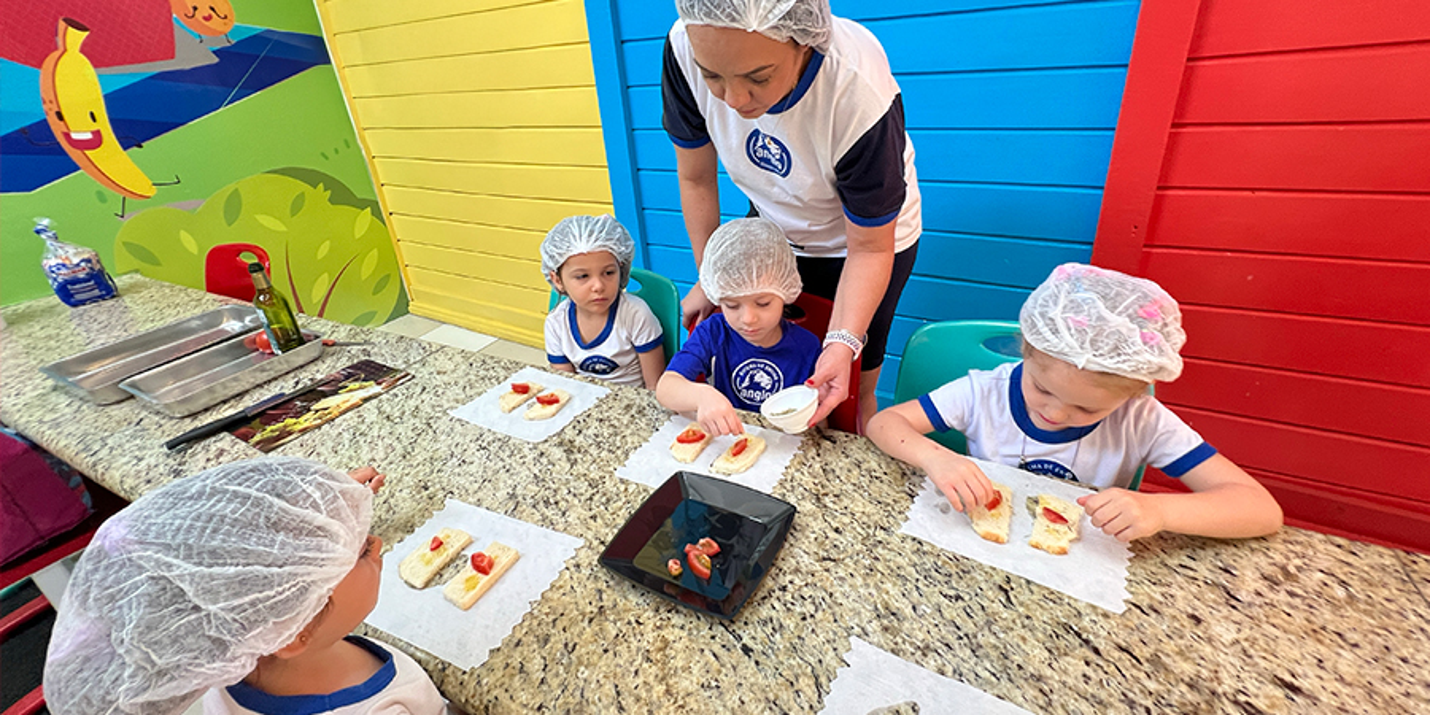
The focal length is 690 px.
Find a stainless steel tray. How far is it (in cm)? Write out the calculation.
Pixel: (148, 351)
Opposite edges: (61, 383), (258, 312)
Apparent size = sqrt((258 - 61)^2 + (383 - 312)^2) = 209 px
Physical size: about 47.2 cm
Distance from the camera = focal length * physical size / apparent size = 690 * 47.2 / 209 = 155.8 cm
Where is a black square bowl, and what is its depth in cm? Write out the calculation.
Pixel: (696, 521)
Opposite edges: (601, 555), (788, 529)
Apparent size = sqrt((788 - 601)^2 + (555 - 529)^2) = 189 px
Physical size: about 24.5 cm
Distance from the camera = focal length * physical size / apparent size = 690 * 24.5 / 189 = 89.4 cm
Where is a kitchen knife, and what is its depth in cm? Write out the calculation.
Pixel: (239, 417)
Opposite edges: (166, 447), (331, 377)
Apparent size = sqrt((331 - 166)^2 + (447 - 377)^2) = 179 px
Physical size: about 30.8 cm
Distance from the camera = focal length * physical size / apparent size = 690 * 30.8 / 179 = 118.7 cm
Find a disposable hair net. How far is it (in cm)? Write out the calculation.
Pixel: (1106, 323)
Opposite edges: (1027, 301), (1184, 343)
Apparent size = sqrt((1184 - 1027)^2 + (343 - 301)^2) = 163 px
Physical size: about 21.6 cm
Distance from the camera = focal length * physical size / apparent size = 690 * 21.6 / 163 = 91.4 cm
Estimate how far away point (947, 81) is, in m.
1.636
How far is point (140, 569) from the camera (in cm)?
63.7
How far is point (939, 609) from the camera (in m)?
0.780
